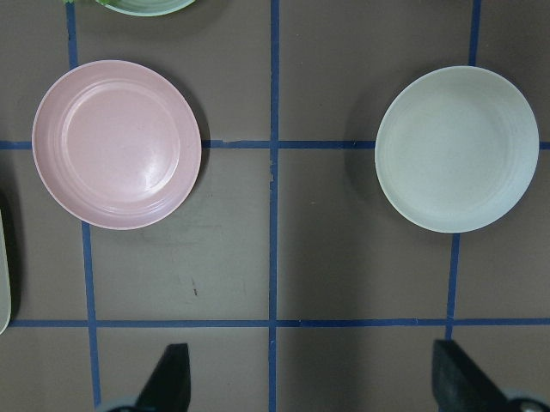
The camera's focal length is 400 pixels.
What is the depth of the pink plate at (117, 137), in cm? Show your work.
Actual span ≈ 20.0 cm
Edges: (32, 144), (200, 144)
Span in pixels = 200 - 32 = 168 px
Depth = focal length * actual span / span in pixels = 400 * 20.0 / 168 = 47.6 cm
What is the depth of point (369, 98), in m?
0.495
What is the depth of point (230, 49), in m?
0.483
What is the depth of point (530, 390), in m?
0.564
